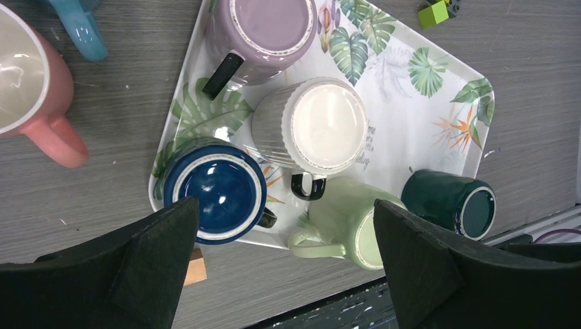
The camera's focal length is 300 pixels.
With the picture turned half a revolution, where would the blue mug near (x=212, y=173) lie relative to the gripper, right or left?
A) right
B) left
A
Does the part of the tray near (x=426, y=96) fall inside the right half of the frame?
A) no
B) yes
B
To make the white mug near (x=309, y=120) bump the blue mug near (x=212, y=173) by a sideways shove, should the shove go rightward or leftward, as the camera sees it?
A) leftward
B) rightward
A
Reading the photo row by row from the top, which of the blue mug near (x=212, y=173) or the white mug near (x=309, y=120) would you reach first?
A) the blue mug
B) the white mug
B
